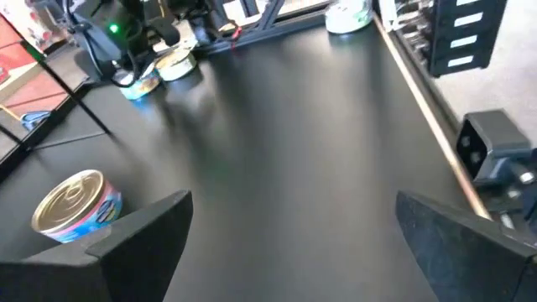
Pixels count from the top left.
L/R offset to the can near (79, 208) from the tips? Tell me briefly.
0.224 m left, roughly.
